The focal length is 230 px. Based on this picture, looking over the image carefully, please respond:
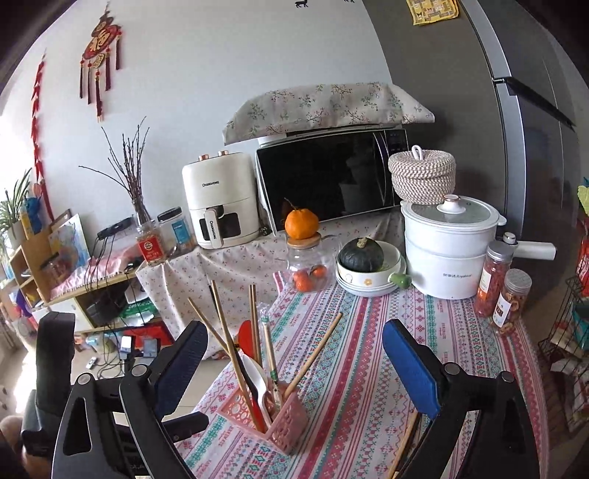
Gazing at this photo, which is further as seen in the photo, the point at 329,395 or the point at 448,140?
the point at 448,140

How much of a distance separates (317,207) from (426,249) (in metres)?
0.329

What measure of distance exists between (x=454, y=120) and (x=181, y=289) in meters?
1.057

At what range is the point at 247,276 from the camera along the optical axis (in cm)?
71.3

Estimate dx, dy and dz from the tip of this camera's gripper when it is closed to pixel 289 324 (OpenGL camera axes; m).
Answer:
(-0.016, -0.101, -0.336)

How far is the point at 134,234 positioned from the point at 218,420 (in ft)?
3.120

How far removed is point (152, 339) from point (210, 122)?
0.901 metres

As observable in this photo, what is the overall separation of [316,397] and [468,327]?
31.0 centimetres

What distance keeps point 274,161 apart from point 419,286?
462 millimetres

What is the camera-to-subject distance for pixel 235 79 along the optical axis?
66.4 centimetres

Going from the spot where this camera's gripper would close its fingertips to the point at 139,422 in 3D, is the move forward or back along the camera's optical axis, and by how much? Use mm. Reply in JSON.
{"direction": "back", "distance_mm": 87}

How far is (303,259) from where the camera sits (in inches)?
21.01

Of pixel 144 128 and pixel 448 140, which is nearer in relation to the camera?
pixel 448 140

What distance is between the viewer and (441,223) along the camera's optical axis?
345mm

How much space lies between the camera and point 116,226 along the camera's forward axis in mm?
819

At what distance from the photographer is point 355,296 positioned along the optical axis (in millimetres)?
504

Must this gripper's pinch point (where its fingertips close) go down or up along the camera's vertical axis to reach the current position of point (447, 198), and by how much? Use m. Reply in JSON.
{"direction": "up", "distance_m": 0.161}

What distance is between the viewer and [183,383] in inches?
3.16

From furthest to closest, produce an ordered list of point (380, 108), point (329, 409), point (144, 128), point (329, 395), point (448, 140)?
point (144, 128) > point (448, 140) > point (380, 108) > point (329, 395) > point (329, 409)

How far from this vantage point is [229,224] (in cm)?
66.1

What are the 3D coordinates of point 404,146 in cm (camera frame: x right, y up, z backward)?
(31.7, 33.1, -55.1)

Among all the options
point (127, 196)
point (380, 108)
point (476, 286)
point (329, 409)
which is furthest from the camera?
point (127, 196)

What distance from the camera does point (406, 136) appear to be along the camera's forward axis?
54.1 cm

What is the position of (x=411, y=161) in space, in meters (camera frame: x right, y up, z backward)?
(0.246, 0.210, -0.408)

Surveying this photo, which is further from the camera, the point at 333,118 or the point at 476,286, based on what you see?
the point at 333,118

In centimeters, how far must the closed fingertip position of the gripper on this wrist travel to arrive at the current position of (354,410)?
24.4

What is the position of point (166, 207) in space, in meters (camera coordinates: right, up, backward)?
(-0.558, 0.221, -0.843)
